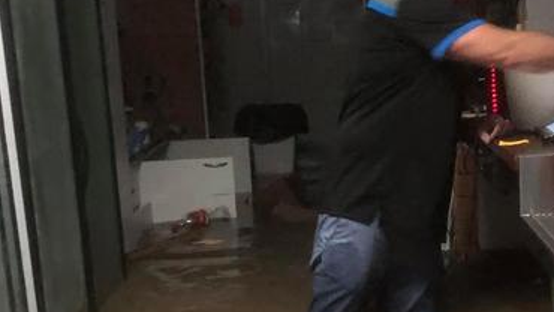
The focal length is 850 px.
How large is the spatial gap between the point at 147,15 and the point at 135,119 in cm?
72

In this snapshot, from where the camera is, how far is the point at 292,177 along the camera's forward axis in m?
5.06

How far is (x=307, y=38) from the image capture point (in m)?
5.86

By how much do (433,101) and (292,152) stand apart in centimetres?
277

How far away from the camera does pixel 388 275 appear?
2.82 metres

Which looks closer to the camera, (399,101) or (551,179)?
(551,179)

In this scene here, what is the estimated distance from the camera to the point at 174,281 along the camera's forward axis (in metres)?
3.53

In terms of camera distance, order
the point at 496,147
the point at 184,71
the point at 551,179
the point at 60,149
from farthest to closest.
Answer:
the point at 184,71, the point at 60,149, the point at 496,147, the point at 551,179

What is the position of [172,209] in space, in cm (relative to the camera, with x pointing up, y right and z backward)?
(-27, -52, -433)

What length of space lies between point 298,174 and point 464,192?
6.27 feet

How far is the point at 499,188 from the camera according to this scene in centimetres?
288

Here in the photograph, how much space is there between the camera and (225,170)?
432cm

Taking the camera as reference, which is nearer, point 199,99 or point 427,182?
point 427,182

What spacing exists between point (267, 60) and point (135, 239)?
2228mm

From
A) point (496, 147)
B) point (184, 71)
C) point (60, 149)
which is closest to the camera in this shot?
point (496, 147)

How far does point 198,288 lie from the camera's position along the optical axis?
342cm

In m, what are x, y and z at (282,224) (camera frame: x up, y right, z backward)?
(-0.35, 0.03, -4.34)

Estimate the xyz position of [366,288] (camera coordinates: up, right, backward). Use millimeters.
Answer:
(-432, 291, -2759)

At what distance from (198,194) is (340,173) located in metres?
1.76

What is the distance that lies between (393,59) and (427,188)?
414mm

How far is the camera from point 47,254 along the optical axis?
2.88 m

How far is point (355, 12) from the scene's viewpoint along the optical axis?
18.8 feet
